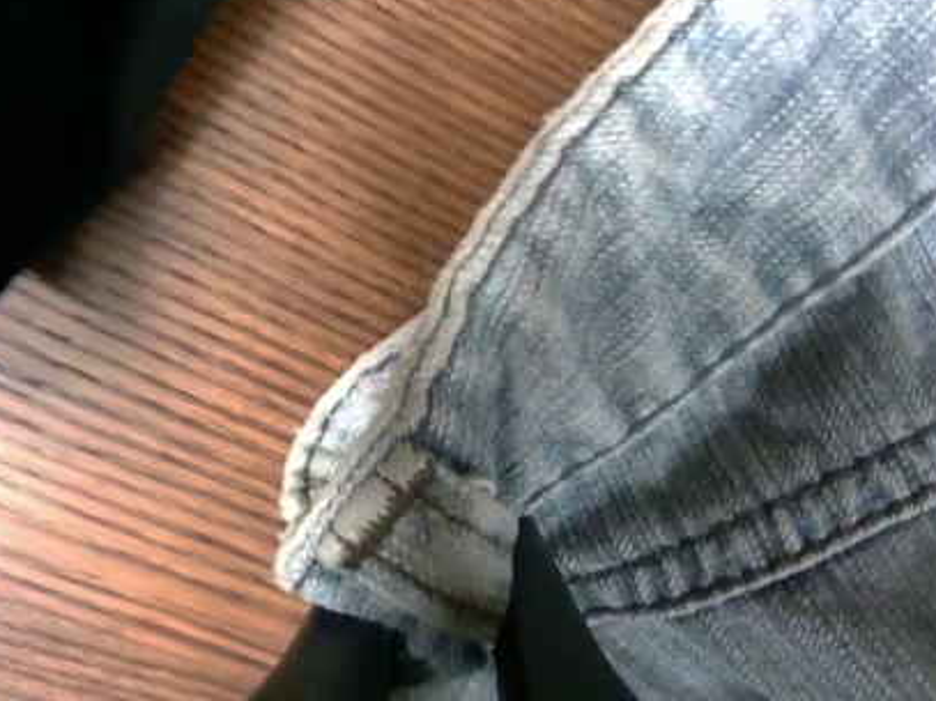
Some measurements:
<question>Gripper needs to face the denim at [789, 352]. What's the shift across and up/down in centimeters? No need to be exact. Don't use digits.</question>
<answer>right: four centimetres / up: two centimetres</answer>
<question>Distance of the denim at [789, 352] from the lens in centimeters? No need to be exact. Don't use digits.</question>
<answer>ten centimetres</answer>
